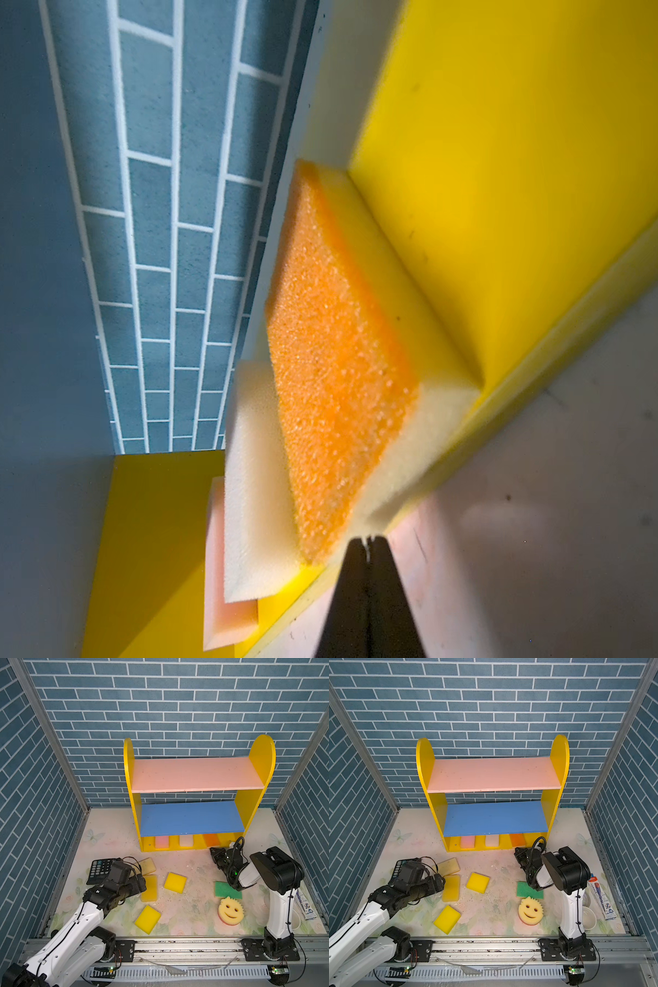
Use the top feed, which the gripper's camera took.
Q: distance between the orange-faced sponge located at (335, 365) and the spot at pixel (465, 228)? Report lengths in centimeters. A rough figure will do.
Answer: Around 4cm
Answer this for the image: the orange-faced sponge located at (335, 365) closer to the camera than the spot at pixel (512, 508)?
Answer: No
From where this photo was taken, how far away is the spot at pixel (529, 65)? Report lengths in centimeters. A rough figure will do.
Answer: Around 7cm
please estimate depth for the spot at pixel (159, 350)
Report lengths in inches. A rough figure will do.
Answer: Around 22in
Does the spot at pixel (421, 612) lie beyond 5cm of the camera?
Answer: Yes
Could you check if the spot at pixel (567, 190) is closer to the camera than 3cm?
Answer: No
